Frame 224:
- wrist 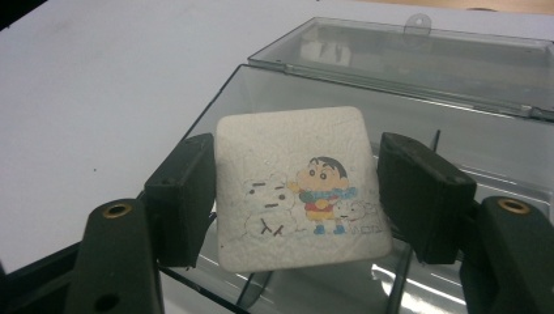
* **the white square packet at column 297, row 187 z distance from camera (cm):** 9.0
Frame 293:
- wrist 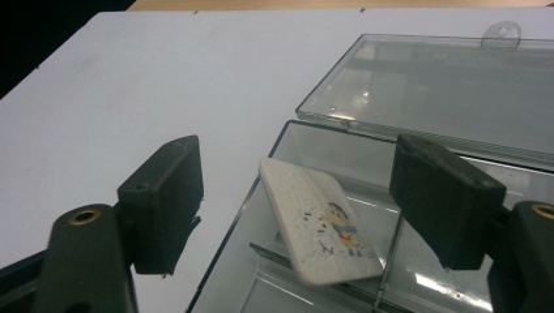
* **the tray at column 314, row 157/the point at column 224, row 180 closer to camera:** tray at column 314, row 157
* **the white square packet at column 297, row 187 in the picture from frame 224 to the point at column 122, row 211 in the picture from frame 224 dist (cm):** 4.9
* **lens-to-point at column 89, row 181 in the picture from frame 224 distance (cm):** 20.2
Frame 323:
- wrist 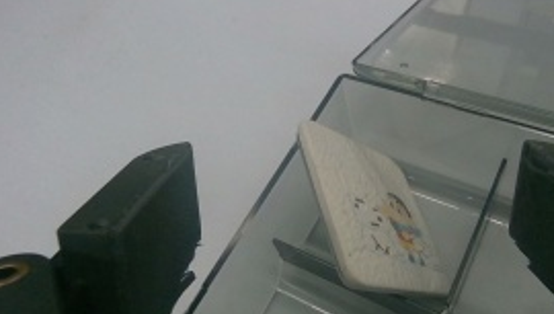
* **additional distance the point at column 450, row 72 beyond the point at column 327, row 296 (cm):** 4.1
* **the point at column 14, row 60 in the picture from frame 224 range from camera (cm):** 32.6
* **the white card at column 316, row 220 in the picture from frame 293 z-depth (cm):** 11.8
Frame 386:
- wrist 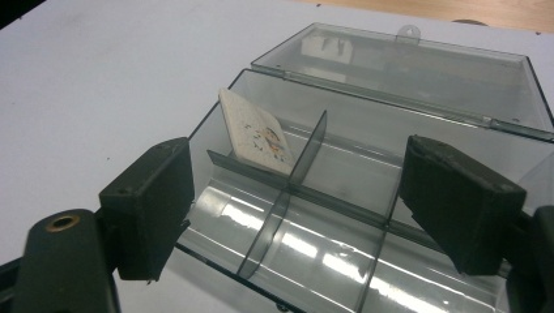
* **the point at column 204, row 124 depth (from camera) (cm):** 17.6
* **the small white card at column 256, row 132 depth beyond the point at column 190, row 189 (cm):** 8.2
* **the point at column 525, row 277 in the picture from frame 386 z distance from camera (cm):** 6.3
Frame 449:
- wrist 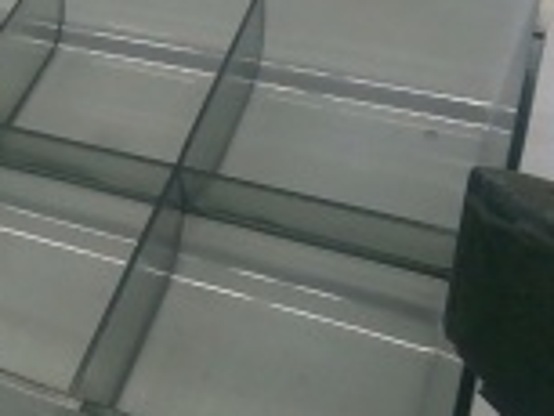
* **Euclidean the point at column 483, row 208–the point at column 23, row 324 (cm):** 11.0
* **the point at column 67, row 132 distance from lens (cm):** 20.3
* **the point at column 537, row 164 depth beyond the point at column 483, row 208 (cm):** 10.3
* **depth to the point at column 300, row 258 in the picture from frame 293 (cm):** 9.9
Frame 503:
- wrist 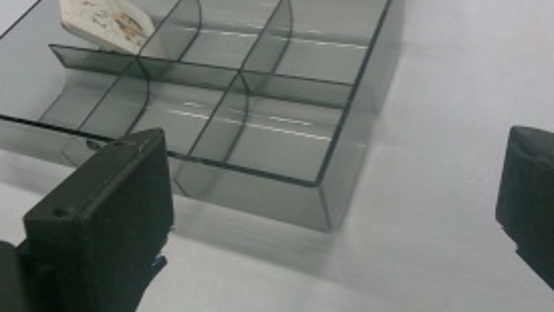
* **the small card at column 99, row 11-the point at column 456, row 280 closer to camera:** point at column 456, row 280
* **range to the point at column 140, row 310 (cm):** 16.9
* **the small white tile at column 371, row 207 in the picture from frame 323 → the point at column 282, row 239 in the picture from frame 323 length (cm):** 3.5
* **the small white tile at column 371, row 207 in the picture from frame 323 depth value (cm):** 13.6
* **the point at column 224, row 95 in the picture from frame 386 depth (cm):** 17.5
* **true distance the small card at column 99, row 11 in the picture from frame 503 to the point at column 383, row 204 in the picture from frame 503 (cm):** 17.4
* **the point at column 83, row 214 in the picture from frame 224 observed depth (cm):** 18.6
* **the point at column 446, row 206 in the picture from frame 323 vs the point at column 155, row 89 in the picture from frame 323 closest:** point at column 446, row 206 in the picture from frame 323
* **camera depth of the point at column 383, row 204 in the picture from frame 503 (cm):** 17.4
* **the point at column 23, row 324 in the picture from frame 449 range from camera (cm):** 17.0
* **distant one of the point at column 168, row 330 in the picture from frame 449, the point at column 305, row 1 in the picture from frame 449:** point at column 305, row 1 in the picture from frame 449
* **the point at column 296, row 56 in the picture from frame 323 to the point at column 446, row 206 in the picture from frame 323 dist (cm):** 11.5
